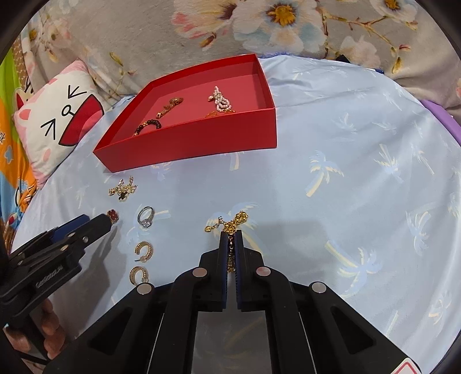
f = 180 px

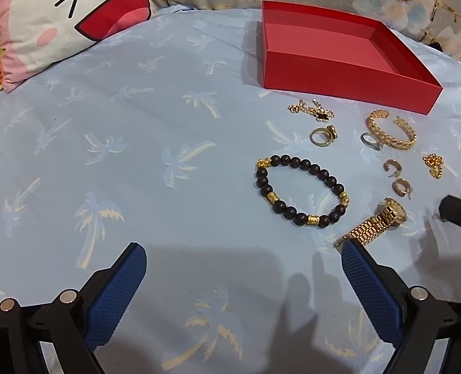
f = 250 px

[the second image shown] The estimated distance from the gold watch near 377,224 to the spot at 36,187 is 0.266 m.
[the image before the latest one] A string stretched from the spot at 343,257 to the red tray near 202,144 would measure 0.166 m.
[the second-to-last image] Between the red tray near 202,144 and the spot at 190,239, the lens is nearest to the spot at 190,239.
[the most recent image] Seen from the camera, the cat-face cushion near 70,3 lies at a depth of 0.287 m.
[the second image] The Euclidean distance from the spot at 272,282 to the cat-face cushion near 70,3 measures 0.509 m.
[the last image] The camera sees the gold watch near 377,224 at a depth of 0.150 m.
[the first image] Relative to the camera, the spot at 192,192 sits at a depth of 0.167 m.
